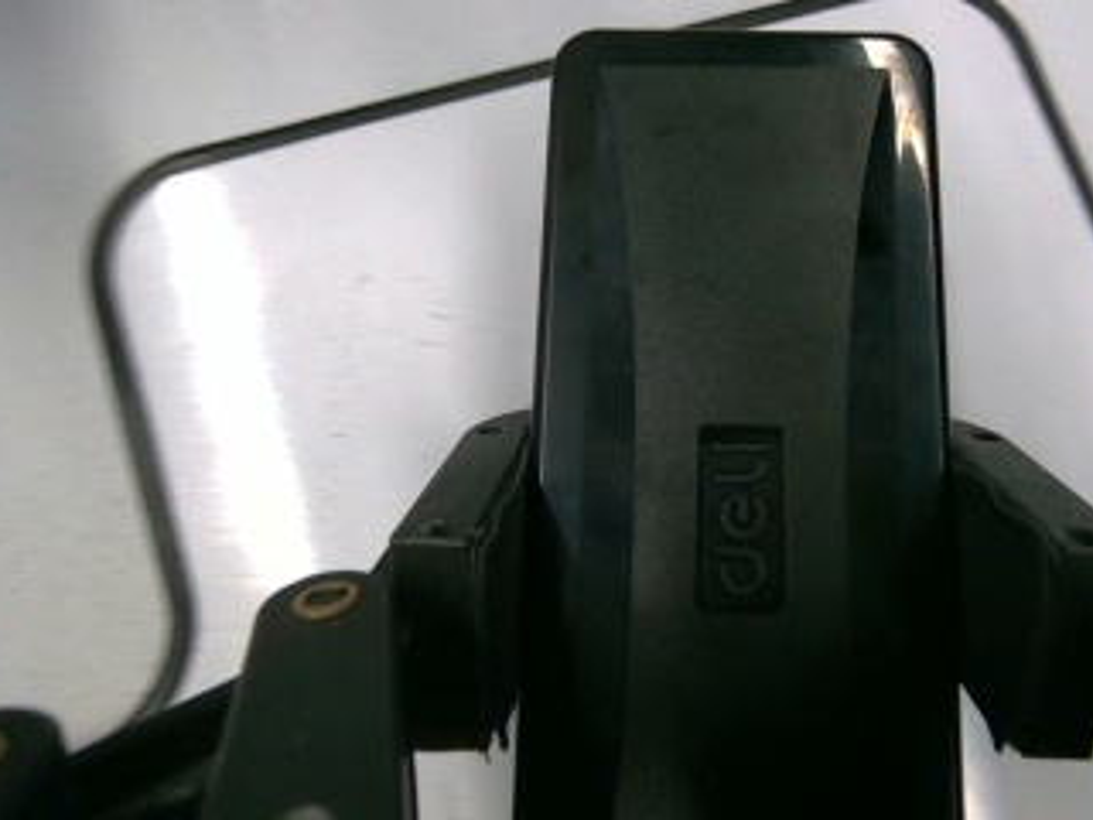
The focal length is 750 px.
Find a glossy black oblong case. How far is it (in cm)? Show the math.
Position in the image: (739, 575)
Edges: (537, 425), (944, 425)
Span in the image = 944 - 537 = 407 px
Real span ≈ 4.3 cm
Distance = focal length · real span / span in the image = 750 · 4.3 / 407 = 7.9 cm
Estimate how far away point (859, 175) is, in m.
0.08
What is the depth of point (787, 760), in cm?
7.1
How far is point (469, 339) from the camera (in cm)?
11.6
